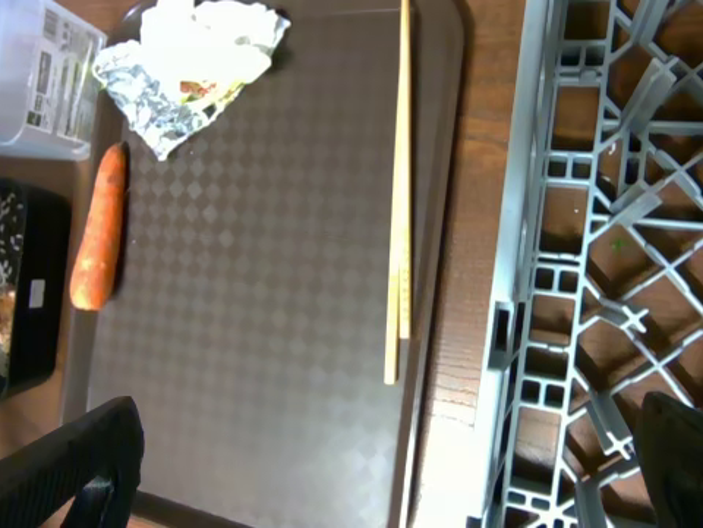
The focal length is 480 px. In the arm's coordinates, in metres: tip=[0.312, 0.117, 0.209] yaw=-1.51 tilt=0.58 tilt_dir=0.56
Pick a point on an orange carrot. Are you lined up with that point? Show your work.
Orange carrot: at (97, 257)
Spot straight below the gripper: (475, 361)
Gap right in the image: about -0.304 m
Gap up in the image: about 0.057 m
Image right, in the arm's axes = (cos(yaw), sin(yaw)) = (cos(-1.51), sin(-1.51)) = (0.061, -0.998)
Image up, in the arm's axes = (-sin(yaw), cos(yaw)) = (0.998, 0.061)
Move = gap right * image right + gap up * image up = -0.304 * (0.061, -0.998) + 0.057 * (0.998, 0.061) = (0.038, 0.307) m
Target = tip + move = (0.312, 0.117) + (0.038, 0.307) = (0.350, 0.424) m
Distance to move = sqrt(0.038^2 + 0.307^2) = 0.309 m
Lined up (within 0.02 m)? 0.309 >= 0.02, so no
